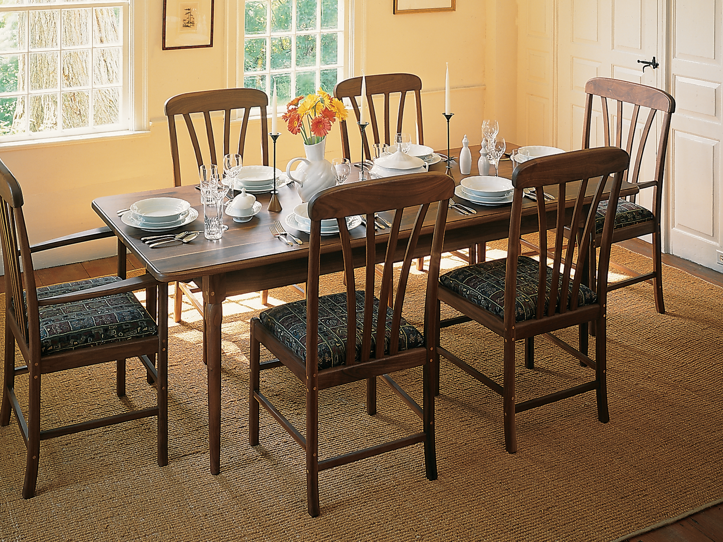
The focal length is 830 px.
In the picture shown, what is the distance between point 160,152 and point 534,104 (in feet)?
8.43

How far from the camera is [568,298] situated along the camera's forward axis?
296 centimetres

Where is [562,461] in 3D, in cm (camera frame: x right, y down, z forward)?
(69, 66, 286)

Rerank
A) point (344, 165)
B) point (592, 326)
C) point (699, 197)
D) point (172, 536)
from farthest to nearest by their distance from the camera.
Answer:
point (699, 197) > point (592, 326) > point (344, 165) > point (172, 536)

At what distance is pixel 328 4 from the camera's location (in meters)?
5.12

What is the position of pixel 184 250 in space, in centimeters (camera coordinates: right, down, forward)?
(-58, -7, 268)

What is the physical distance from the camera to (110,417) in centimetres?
267

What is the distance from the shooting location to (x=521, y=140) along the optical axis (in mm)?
5888

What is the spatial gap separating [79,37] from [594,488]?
344cm

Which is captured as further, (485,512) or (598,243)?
(598,243)

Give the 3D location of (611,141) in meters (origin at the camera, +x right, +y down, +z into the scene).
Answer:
(1.56, -0.81, 5.20)

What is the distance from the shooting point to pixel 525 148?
379 centimetres

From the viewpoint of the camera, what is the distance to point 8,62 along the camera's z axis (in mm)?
4275

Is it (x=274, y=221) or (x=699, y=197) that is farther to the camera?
(x=699, y=197)

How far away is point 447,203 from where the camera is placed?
2.46 m

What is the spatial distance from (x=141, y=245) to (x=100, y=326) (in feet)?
1.00

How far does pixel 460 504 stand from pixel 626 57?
3.25 meters

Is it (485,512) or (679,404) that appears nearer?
(485,512)

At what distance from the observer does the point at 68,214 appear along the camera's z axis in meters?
4.55

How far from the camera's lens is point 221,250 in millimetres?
2673

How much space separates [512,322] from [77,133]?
2.84 metres

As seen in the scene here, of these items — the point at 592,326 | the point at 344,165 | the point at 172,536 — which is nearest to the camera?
the point at 172,536

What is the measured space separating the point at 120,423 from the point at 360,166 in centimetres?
152
